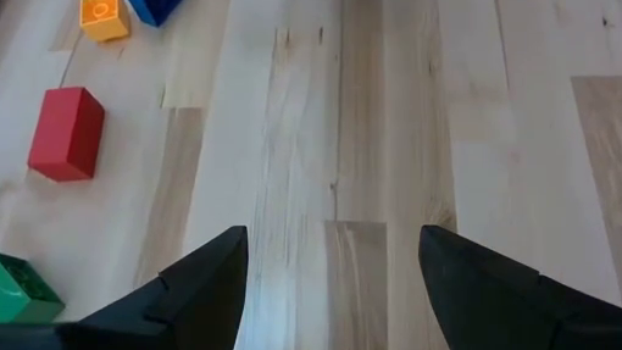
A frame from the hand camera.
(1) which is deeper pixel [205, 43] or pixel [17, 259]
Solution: pixel [205, 43]
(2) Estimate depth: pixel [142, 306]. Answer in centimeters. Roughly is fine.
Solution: 6
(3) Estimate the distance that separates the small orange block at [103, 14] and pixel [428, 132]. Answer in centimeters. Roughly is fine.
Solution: 28
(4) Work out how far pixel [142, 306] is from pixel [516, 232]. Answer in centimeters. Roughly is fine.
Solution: 24
